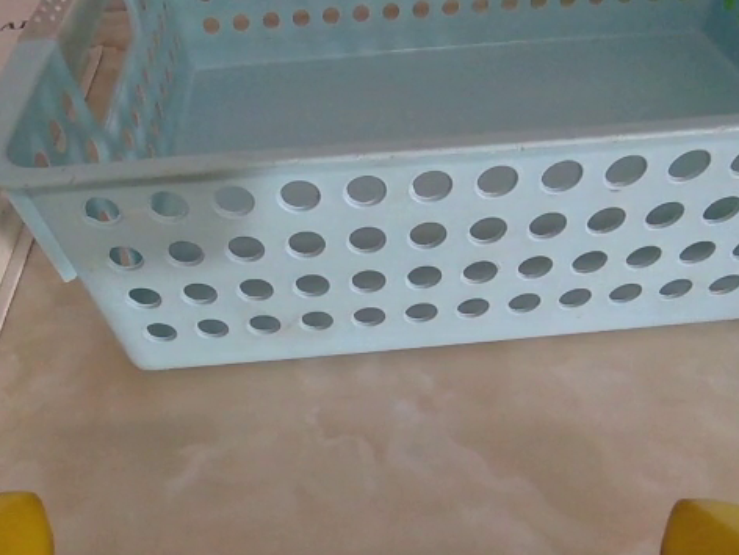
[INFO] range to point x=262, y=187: 5.2 inches
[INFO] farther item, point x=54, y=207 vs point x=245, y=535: Point x=245, y=535
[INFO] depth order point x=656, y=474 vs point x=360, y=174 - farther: Point x=656, y=474
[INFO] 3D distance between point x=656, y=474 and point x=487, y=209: 3.4 inches
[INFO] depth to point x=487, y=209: 5.7 inches
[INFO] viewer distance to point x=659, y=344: 7.7 inches
